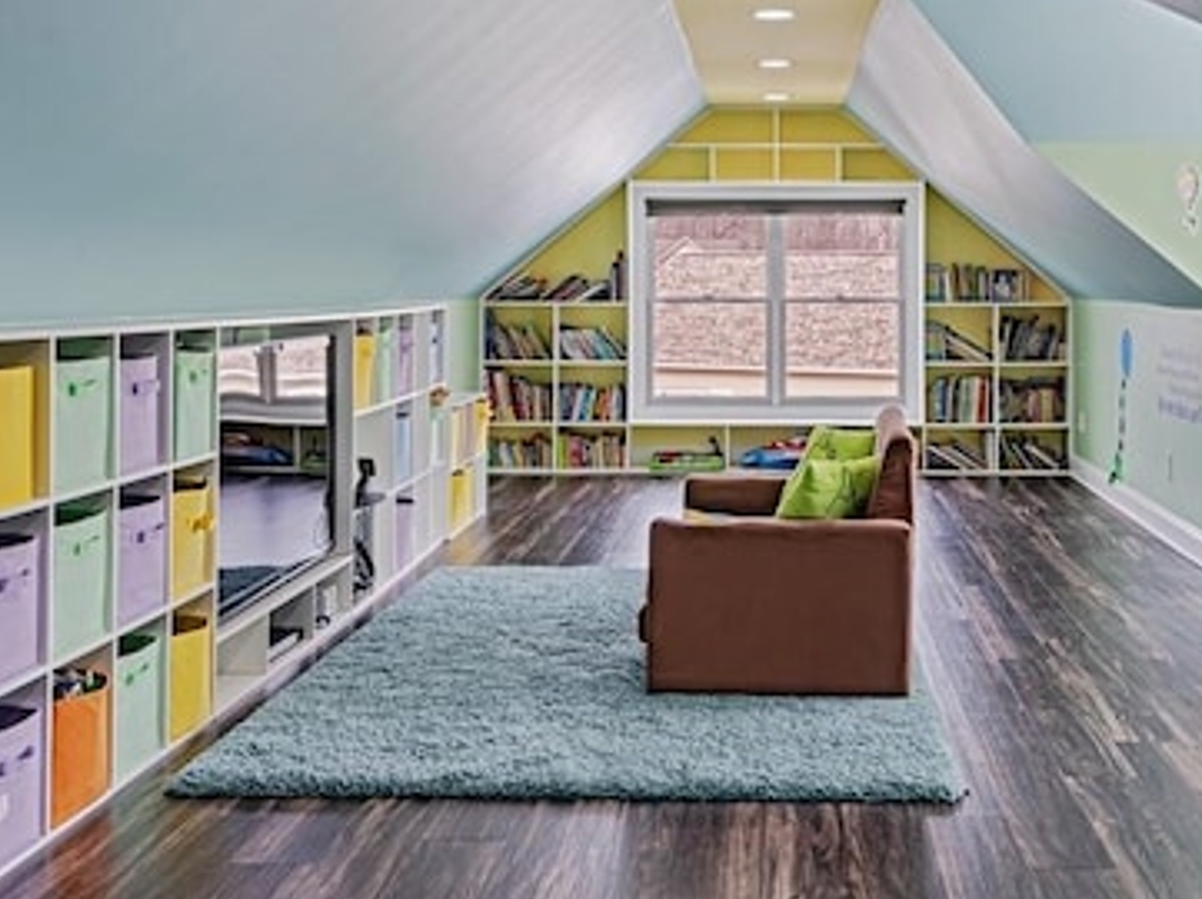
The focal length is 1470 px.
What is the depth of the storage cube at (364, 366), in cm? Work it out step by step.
Endpoints: (364, 332), (364, 409)
Actual size ≈ 30.6 cm
Size in pixels = 409 - 332 = 77 px
Depth = focal length · actual size / size in pixels = 1470 · 30.6 / 77 = 584.2 cm
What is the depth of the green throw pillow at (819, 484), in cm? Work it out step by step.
Endpoints: (782, 490), (873, 487)
Actual size ≈ 30.0 cm
Size in pixels = √((873 - 782)² + (490 - 487)²) = 91 px
Depth = focal length · actual size / size in pixels = 1470 · 30.0 / 91 = 484.6 cm
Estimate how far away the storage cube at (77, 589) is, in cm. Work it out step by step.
Endpoints: (80, 505), (80, 649)
Actual size ≈ 35.0 cm
Size in pixels = 649 - 505 = 144 px
Depth = focal length · actual size / size in pixels = 1470 · 35.0 / 144 = 357.3 cm
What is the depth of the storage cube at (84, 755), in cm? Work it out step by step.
Endpoints: (73, 666), (73, 819)
Actual size ≈ 37.2 cm
Size in pixels = 819 - 666 = 153 px
Depth = focal length · actual size / size in pixels = 1470 · 37.2 / 153 = 357.4 cm
